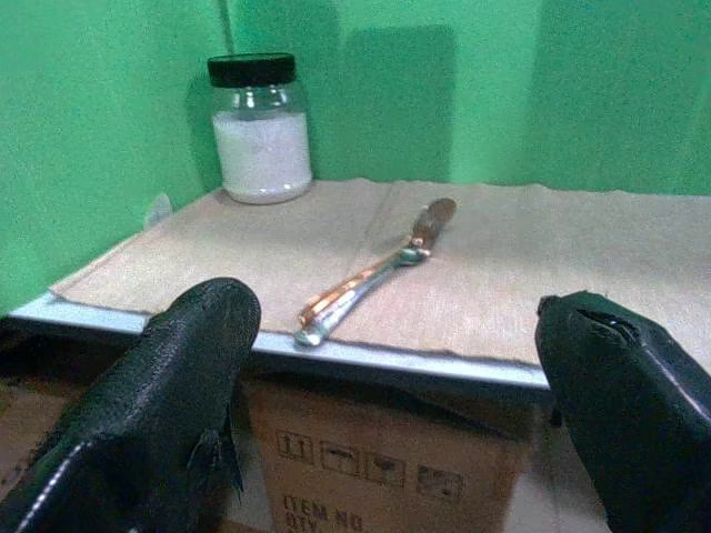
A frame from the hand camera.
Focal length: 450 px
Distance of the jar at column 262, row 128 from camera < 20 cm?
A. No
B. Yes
A.
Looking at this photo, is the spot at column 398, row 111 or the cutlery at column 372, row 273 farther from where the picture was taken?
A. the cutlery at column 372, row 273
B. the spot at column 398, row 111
B.
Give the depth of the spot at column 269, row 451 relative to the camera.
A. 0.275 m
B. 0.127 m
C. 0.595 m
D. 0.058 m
C.
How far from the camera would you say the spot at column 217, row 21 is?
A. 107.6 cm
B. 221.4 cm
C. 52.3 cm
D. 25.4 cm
C.
